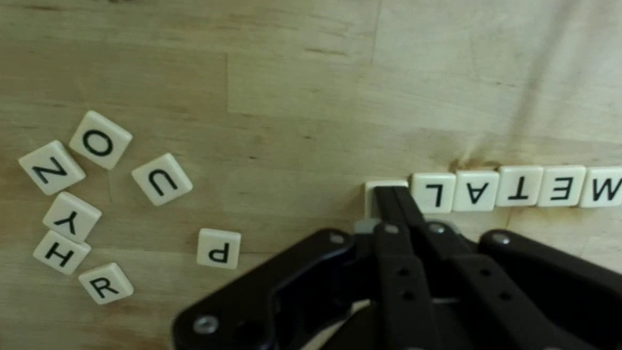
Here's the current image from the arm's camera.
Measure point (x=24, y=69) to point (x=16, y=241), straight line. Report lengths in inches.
That's roughly 3.2 inches.
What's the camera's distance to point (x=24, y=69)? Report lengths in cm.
The depth is 15.0 centimeters.
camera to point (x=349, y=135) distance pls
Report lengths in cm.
Looks like 16.2 centimeters.
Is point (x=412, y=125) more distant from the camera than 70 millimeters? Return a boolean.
true
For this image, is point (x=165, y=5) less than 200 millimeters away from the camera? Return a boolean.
true
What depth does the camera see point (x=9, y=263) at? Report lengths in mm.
Maybe 187 millimeters.
